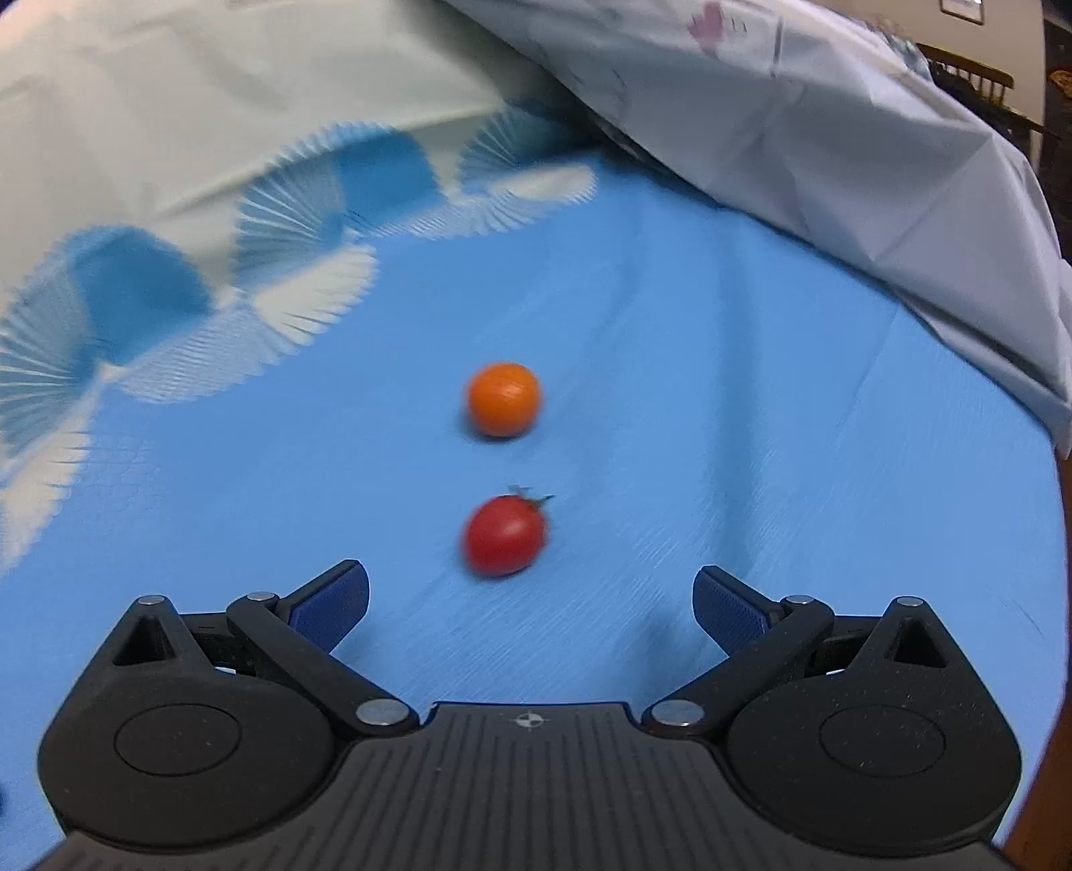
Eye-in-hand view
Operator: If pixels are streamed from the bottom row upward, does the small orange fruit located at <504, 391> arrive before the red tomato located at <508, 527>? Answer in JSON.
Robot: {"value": "no"}
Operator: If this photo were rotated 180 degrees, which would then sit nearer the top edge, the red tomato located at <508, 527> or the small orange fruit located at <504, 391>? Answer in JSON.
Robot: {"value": "the red tomato"}
